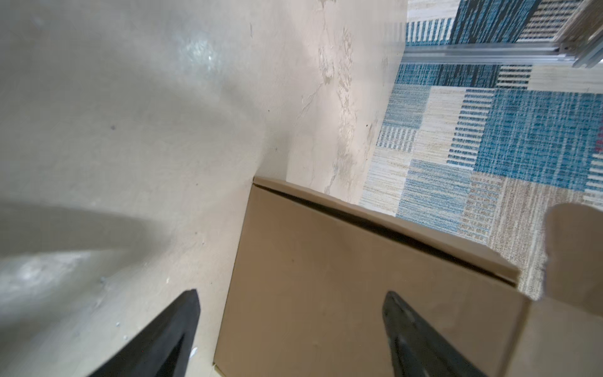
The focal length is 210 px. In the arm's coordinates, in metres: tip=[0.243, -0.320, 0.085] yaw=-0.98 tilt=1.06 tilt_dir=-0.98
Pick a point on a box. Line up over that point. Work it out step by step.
Box: at (325, 254)
Going straight down, the gripper lands at: (191, 247)
Error right in the picture ≈ 0.041 m
Error up in the picture ≈ -0.007 m
Picture right, in the arm's axes = (cos(yaw), sin(yaw)) = (cos(-0.98), sin(-0.98)) = (0.557, -0.830)
Picture up, in the arm's axes = (-sin(yaw), cos(yaw)) = (0.830, 0.557)
Move = error right · picture right + error up · picture up = 0.041 · (0.557, -0.830) + (-0.007) · (0.830, 0.557) = (0.017, -0.038) m
Goal = tip + move = (0.243, -0.320) + (0.017, -0.038) = (0.260, -0.358) m
Distance to move = √(0.017² + (-0.038)²) = 0.042 m
Lined up already (within 0.02 m)? 0.042 ≥ 0.02, so no
